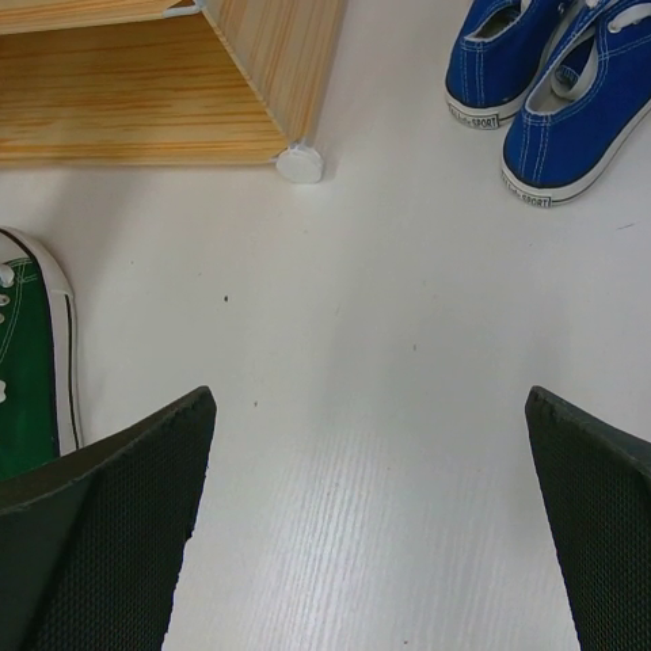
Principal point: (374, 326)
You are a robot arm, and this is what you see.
Question: Assuming camera axes x right, y down, z forward, what's the position vector of the white round corner connector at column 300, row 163 with respect to the gripper fingertips, in cm?
Answer: -5.5, -14.6, 25.8

